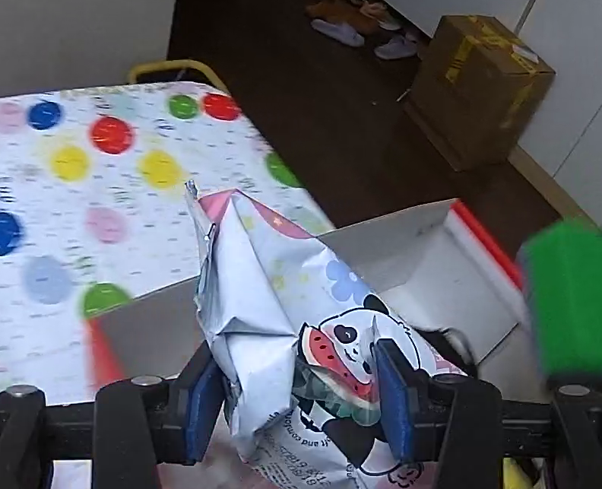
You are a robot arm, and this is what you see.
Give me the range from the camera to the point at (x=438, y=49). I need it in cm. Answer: Roughly 172.7 cm.
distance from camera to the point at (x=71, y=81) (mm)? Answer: 1232 mm or so.
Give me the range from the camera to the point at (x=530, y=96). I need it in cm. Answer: I'd estimate 167.3 cm.
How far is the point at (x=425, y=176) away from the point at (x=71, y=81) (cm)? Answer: It comes to 108.9 cm.
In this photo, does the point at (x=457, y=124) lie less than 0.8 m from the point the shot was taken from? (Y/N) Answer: N
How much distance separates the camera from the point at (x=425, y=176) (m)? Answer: Depth: 1.765 m.
